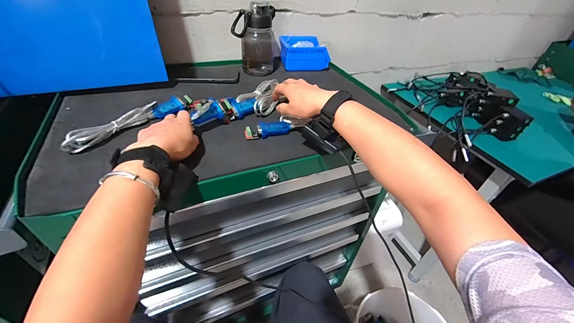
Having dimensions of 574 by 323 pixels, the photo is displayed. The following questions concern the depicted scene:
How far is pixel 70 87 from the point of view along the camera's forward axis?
1.789 ft

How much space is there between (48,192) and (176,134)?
18.7 centimetres

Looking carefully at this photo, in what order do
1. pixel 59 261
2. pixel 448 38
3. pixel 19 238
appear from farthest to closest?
pixel 448 38
pixel 19 238
pixel 59 261

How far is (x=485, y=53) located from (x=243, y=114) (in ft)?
4.43

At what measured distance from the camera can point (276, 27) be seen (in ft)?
2.47

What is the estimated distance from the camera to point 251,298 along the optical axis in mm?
762

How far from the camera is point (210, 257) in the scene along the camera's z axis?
1.852 ft

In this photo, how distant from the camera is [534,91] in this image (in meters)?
1.15

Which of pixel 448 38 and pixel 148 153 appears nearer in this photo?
pixel 148 153

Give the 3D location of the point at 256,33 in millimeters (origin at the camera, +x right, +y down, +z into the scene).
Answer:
(-80, -336, 658)

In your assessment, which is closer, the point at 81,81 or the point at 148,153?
the point at 148,153

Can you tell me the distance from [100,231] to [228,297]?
0.61 metres

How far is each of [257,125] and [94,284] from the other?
343mm

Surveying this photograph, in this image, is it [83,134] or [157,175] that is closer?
[157,175]

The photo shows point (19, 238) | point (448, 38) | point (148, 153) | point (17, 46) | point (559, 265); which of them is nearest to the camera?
point (148, 153)

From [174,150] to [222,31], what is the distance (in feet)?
1.67

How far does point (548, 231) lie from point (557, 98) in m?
0.61

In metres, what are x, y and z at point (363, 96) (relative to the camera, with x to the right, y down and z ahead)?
(0.199, -0.171, 0.657)

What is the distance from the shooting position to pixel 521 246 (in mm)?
230

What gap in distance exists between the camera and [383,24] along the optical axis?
0.92 metres

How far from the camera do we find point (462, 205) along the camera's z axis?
0.886 feet

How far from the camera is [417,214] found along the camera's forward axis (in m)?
0.32

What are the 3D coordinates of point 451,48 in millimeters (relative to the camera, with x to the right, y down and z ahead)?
(739, -509, 1128)
